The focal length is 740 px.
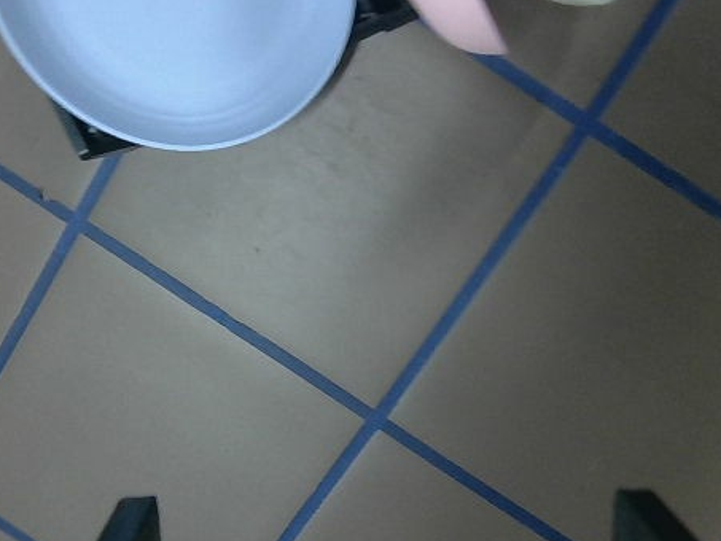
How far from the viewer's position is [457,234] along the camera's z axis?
44.0cm

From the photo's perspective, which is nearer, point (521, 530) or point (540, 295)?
point (540, 295)

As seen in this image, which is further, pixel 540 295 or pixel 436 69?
pixel 540 295

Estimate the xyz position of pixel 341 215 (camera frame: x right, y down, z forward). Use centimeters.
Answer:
(-1.2, -3.3, 44.1)

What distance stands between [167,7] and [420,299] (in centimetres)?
22.6

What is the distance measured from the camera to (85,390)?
478mm

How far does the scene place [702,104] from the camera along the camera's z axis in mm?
413

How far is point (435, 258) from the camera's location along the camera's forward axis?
0.444 metres

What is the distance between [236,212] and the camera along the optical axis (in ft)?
1.457

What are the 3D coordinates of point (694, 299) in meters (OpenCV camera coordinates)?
(0.195, 0.017, 0.442)

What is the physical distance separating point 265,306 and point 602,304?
0.203m

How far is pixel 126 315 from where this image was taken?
464 millimetres

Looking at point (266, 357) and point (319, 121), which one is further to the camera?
point (266, 357)

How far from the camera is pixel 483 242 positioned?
1.444 ft

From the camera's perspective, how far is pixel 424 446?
47.5 cm

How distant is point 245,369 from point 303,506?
0.331 feet

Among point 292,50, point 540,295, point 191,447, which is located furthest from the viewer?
point 191,447

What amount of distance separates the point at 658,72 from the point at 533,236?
0.366 ft

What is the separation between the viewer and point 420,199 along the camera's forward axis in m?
0.436

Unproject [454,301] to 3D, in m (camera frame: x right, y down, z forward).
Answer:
(0.056, 0.019, 0.450)

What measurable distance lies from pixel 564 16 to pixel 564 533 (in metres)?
0.317

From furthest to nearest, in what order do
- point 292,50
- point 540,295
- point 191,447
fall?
point 191,447 > point 540,295 > point 292,50

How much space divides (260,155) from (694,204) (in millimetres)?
251
